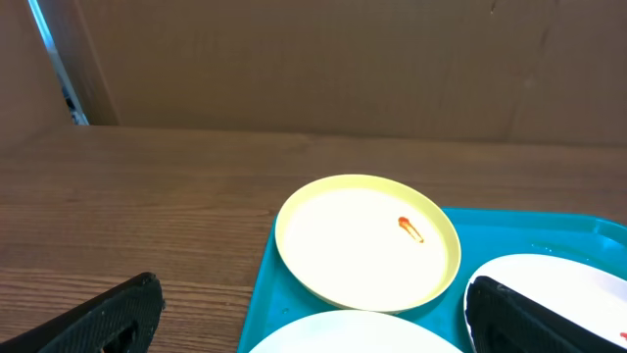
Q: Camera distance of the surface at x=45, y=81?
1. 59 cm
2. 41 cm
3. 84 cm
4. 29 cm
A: 1. 59 cm
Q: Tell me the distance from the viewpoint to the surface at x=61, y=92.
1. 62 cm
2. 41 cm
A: 1. 62 cm
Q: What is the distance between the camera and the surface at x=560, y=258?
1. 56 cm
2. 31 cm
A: 2. 31 cm
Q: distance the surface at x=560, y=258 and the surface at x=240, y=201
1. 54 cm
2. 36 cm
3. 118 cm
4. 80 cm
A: 2. 36 cm
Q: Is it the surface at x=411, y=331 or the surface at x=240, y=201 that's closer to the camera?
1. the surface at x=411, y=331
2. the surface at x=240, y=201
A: 1. the surface at x=411, y=331
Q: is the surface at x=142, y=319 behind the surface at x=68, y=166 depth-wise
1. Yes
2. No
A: 2. No
